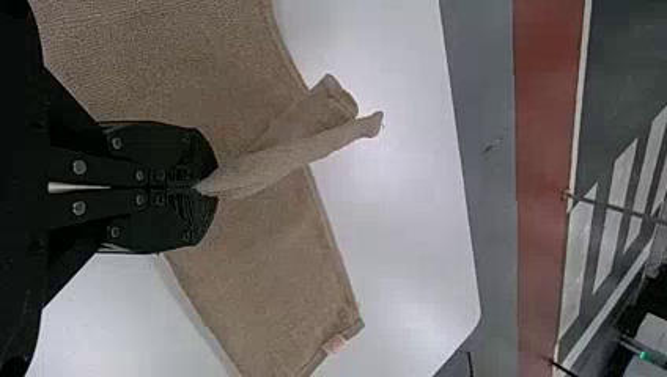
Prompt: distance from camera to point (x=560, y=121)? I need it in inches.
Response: 98.5 in

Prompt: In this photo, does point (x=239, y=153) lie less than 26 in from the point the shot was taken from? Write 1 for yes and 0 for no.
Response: 1

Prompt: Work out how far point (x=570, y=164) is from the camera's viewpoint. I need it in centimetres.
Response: 282.4 cm

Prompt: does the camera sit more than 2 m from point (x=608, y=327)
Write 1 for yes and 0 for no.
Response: 1

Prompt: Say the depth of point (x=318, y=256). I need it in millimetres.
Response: 410 mm

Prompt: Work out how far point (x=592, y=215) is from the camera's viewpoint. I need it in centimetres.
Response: 348.7 cm

